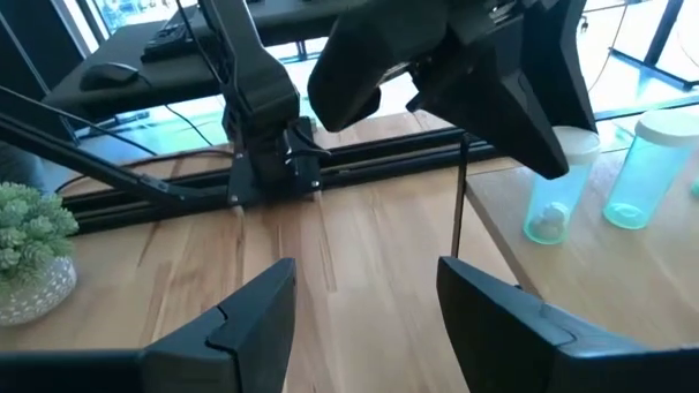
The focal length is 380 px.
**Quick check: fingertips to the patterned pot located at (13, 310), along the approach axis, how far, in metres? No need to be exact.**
0.21 m

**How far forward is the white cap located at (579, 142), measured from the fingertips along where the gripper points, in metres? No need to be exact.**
0.08 m

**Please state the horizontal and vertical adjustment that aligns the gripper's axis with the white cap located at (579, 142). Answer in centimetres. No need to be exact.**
Right: 10 cm and up: 2 cm

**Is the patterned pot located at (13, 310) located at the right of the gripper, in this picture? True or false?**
False

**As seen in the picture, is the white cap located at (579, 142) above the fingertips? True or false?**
True

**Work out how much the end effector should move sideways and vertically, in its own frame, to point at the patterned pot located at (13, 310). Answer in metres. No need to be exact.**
Left: 0.33 m and down: 0.17 m

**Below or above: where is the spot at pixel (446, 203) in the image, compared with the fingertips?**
Above

